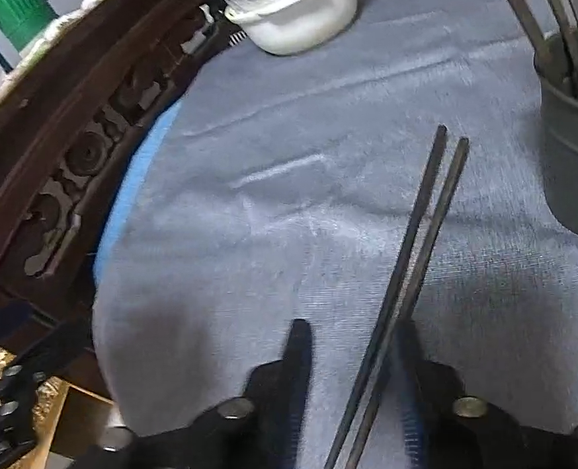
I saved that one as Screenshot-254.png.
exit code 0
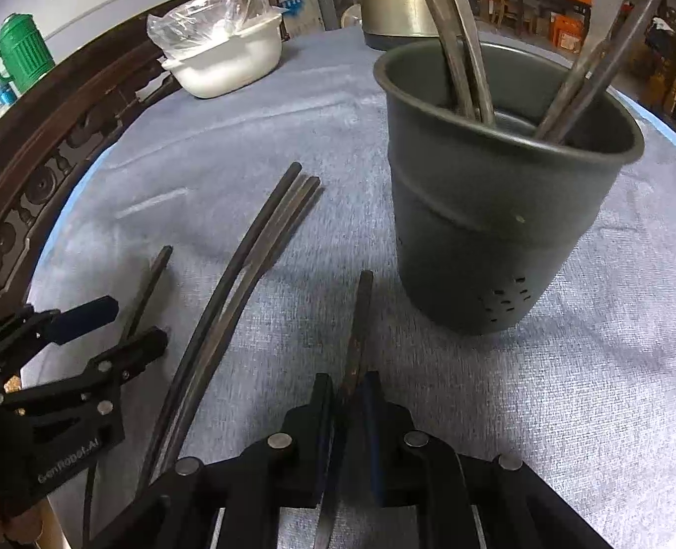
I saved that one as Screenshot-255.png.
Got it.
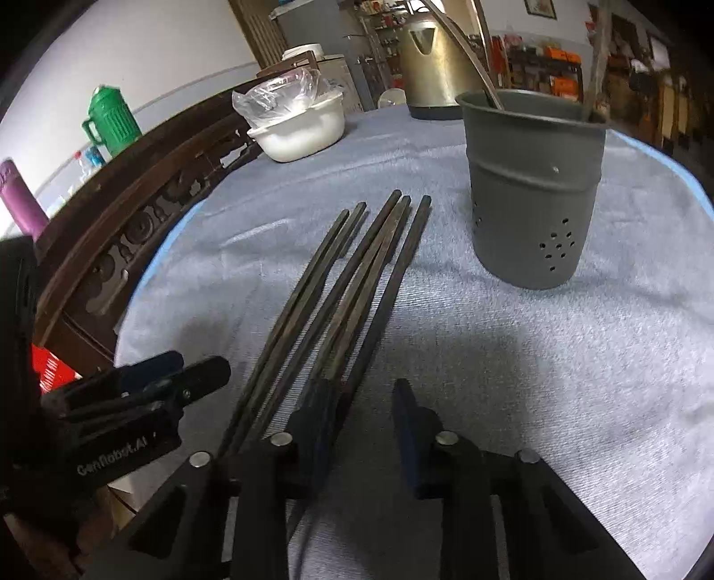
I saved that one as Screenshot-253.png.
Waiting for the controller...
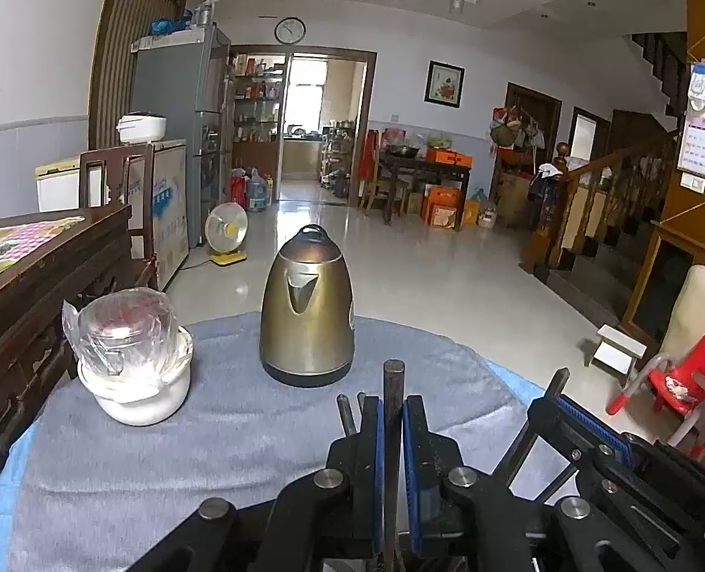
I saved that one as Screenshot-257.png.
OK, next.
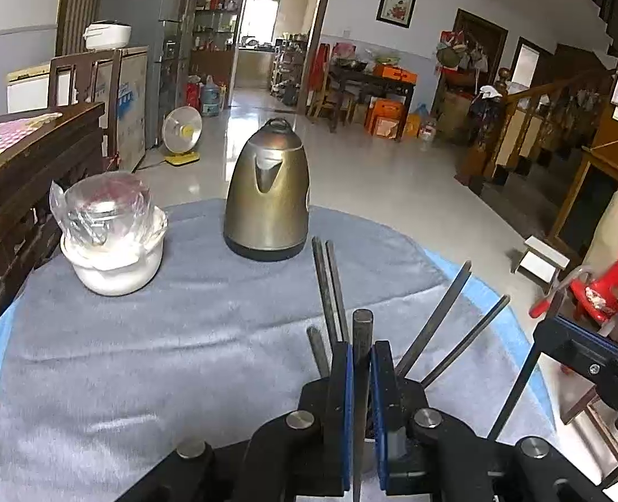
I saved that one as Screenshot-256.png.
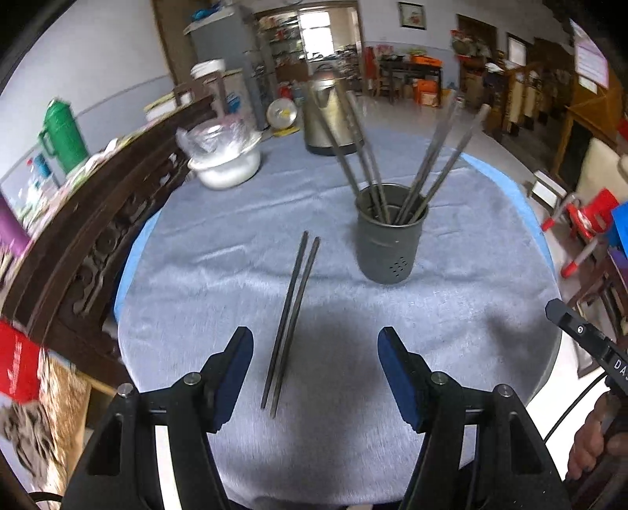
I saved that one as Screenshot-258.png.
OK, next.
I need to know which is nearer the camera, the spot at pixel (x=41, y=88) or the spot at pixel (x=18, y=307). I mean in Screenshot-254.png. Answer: the spot at pixel (x=18, y=307)
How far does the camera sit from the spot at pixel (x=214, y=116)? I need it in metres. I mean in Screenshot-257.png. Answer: 2.842 m
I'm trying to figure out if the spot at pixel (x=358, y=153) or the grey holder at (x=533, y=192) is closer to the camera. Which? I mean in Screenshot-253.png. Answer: the grey holder at (x=533, y=192)
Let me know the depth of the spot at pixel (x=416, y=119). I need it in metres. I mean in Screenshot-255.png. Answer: 0.060 m
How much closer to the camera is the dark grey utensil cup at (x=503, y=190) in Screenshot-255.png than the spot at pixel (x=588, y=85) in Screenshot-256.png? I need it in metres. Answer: 2.487 m
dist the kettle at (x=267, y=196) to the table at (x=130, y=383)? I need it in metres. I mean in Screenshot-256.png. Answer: 0.348 m
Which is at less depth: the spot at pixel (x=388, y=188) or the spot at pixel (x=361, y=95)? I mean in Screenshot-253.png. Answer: the spot at pixel (x=388, y=188)
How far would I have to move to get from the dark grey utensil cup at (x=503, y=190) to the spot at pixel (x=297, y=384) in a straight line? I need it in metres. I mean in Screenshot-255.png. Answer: 0.113 m
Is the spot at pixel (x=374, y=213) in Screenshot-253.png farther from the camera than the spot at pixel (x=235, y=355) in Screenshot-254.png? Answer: no
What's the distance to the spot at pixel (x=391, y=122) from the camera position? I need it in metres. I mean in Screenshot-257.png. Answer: 4.295 m
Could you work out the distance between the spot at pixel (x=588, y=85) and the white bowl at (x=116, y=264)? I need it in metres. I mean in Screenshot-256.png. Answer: 4.286 m
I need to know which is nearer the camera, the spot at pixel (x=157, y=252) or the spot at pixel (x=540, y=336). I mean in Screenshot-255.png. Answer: the spot at pixel (x=540, y=336)
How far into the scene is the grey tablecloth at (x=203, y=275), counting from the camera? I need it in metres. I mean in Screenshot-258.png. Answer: 0.349 m
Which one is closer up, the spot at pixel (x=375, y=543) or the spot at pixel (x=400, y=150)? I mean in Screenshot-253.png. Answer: the spot at pixel (x=375, y=543)
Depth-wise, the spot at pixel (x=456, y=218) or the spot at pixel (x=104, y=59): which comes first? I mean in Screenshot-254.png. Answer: the spot at pixel (x=456, y=218)
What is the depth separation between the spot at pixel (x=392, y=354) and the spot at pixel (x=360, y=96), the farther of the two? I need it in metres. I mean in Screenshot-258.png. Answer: 3.361 m
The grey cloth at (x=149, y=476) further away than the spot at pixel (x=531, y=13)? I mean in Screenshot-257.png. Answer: no
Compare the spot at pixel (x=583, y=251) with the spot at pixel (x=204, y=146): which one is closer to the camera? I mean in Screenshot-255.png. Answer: the spot at pixel (x=583, y=251)
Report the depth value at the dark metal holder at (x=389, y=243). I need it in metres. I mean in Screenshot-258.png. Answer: 0.240 m
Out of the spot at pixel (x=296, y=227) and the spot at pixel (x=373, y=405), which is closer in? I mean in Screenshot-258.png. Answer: the spot at pixel (x=373, y=405)
